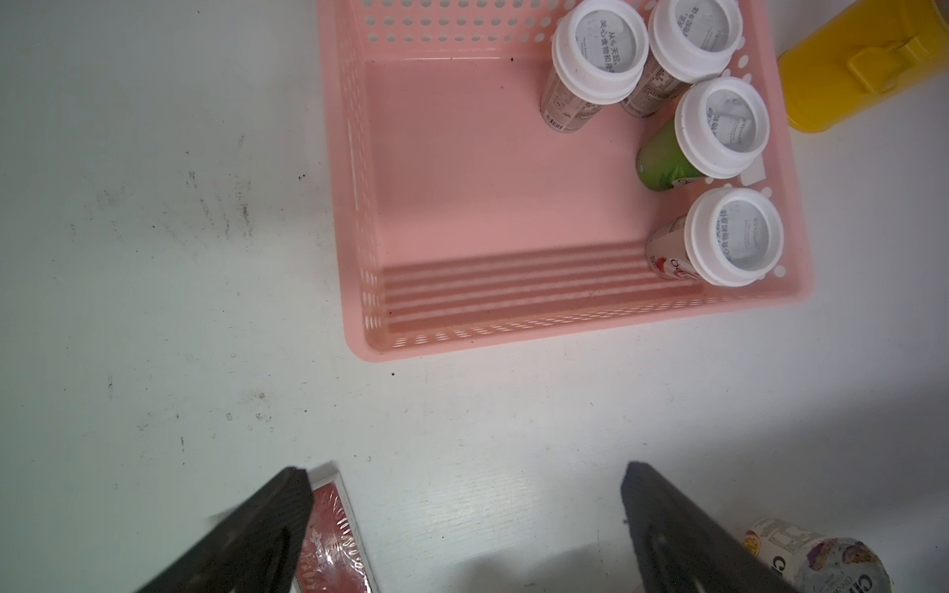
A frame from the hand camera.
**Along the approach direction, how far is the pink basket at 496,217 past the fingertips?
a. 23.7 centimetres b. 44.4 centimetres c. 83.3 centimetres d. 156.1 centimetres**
a.

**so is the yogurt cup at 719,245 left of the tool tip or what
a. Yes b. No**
b.

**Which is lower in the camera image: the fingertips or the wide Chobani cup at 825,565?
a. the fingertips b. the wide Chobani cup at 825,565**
b.

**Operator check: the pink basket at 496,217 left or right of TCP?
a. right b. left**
a.

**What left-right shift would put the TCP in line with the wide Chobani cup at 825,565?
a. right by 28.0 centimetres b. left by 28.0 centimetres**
a.

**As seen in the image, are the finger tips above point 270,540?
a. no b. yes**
b.

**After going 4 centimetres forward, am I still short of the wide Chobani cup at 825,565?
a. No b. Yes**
b.

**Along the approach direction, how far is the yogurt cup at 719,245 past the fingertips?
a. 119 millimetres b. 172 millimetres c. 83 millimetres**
b.

